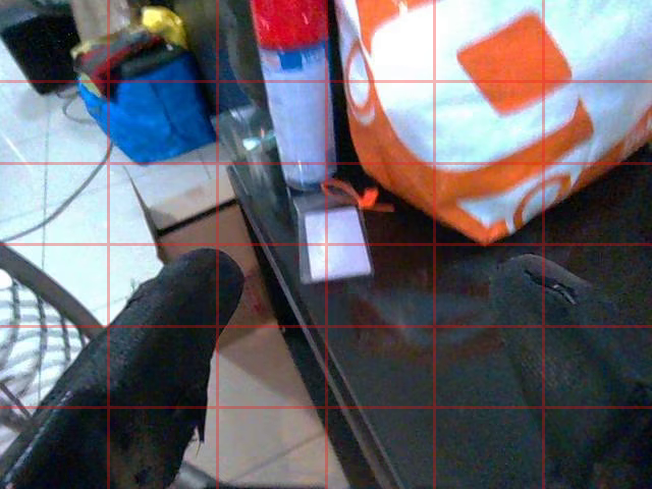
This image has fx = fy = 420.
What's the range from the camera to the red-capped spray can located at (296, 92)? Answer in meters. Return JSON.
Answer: {"value_m": 0.355}
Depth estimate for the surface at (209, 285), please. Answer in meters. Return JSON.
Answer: {"value_m": 0.084}
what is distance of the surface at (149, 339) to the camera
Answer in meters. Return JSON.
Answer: {"value_m": 0.065}
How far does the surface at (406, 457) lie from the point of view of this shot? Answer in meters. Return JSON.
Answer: {"value_m": 0.263}
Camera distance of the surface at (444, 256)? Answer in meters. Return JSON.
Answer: {"value_m": 0.343}
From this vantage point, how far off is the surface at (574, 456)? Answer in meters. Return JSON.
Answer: {"value_m": 0.069}
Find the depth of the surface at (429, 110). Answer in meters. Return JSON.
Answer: {"value_m": 0.279}
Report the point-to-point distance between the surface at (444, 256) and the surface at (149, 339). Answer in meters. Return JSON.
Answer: {"value_m": 0.305}
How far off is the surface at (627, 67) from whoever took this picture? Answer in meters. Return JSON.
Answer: {"value_m": 0.270}
